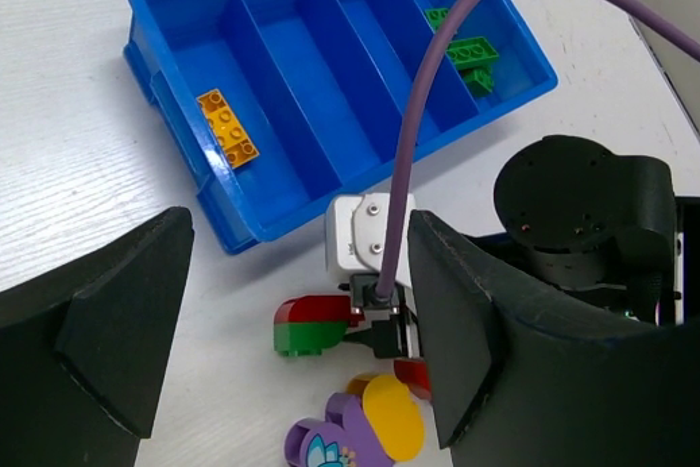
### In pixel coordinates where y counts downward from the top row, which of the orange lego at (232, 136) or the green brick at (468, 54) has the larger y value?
The orange lego

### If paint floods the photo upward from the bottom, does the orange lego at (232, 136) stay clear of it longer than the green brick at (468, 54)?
No

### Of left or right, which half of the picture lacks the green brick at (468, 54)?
Left

